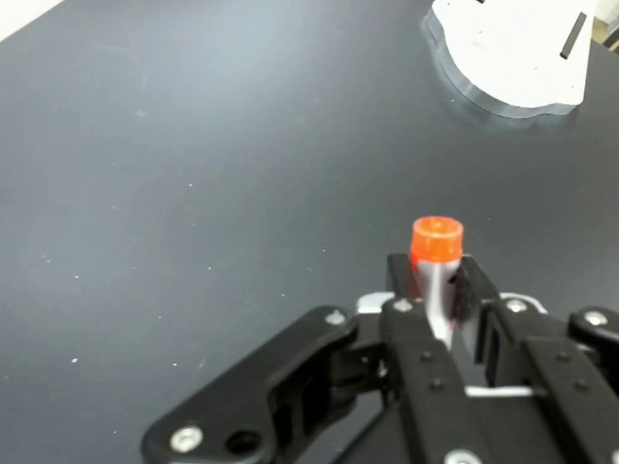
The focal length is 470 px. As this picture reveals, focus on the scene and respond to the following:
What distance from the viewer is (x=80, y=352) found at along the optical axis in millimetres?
311

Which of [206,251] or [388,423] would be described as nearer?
[388,423]

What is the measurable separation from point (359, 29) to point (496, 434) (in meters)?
0.466

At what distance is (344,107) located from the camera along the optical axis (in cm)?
43.5

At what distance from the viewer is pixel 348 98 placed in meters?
0.440

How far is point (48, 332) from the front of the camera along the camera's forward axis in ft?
1.025

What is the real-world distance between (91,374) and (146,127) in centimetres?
18.7

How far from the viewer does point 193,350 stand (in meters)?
0.324

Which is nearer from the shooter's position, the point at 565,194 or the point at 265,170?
the point at 265,170

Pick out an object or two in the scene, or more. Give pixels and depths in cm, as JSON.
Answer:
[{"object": "silver metal plate", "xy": [515, 58], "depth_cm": 48.2}]

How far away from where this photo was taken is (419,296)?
13.5cm

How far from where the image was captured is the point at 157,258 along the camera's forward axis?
34.5 cm

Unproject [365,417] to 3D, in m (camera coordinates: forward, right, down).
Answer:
(0.327, 0.039, 0.130)

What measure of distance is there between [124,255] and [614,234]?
1.443 feet

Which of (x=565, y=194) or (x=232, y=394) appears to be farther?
(x=565, y=194)

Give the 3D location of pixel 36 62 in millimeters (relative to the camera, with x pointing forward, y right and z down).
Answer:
(389, -211, -132)

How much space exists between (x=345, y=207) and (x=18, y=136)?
0.807 feet

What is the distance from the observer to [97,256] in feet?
1.107
